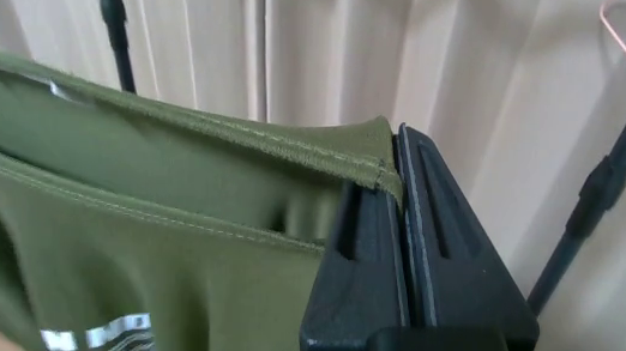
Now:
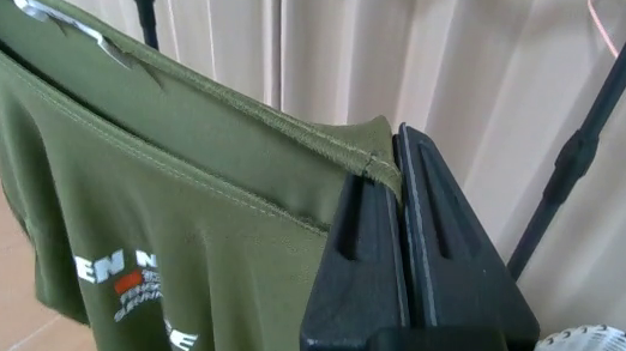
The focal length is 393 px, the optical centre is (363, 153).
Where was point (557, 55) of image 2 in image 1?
[564, 70]
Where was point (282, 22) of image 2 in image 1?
[266, 40]
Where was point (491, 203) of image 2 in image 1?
[494, 227]
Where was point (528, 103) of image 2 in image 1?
[533, 122]
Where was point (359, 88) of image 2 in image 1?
[351, 108]
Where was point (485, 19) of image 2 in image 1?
[485, 33]
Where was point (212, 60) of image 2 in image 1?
[193, 84]
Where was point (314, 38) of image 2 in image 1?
[302, 57]
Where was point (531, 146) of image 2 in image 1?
[538, 167]
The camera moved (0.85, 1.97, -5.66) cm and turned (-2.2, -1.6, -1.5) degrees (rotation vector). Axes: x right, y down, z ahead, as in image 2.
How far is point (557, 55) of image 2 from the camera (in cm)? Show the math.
Same point in image 1: (564, 70)
Lens distortion: small
Corrected for the turn = (564, 70) rotated by (2.2, 1.6, 1.5) degrees = (582, 58)
Shift in x = 582 - 557 = 25 px
Pixels from centre = 582 - 363 = 219 px
Depth = (focal length * move right - pixels from centre * move ahead) / shift = (393 * 0.85 - 219 * (-5.66)) / 25 = (334.05 - (-1239.54)) / 25 = 1573.59 / 25 = 62.9 cm
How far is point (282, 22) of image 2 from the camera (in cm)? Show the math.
Same point in image 1: (266, 40)
Lens distortion: small
Corrected for the turn = (266, 40) rotated by (2.2, 1.6, 1.5) degrees = (280, 22)
Shift in x = 280 - 282 = -2 px, too small to triangulate
Depth by eye ~ 76.6 cm
